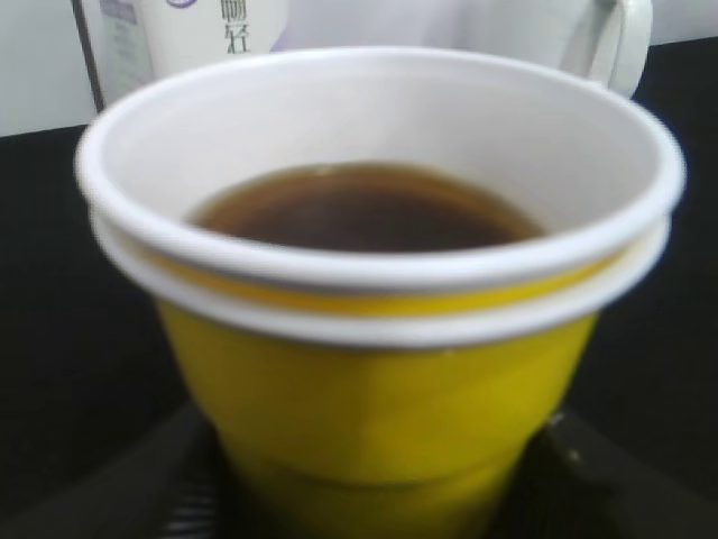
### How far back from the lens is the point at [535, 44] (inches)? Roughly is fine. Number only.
12

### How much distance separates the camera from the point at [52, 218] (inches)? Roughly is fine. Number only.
8

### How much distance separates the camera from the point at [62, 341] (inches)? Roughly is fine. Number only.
6

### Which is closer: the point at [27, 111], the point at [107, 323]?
point at [107, 323]

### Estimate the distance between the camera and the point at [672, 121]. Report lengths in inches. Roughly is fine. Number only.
12

